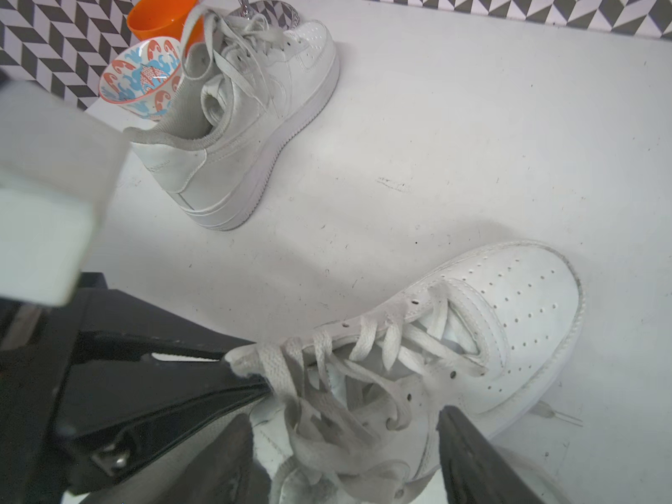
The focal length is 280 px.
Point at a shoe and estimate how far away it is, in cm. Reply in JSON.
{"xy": [255, 88], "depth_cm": 25.1}
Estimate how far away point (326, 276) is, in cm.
26.0
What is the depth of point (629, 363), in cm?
20.1
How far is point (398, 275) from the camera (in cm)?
25.0
